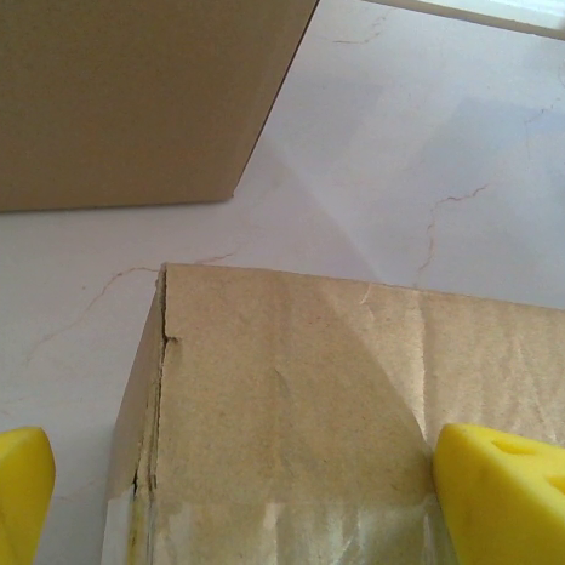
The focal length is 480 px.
Input: If you counted objects on each side of the photo's vertical midline, which side's count, right or left, would include the cardboard located at (79, 95)?
Output: Left.
Input: Moving the cardboard located at (79, 95) away from the photo's centre by pushing: which side is the pusher on, left or right?
Output: Right.
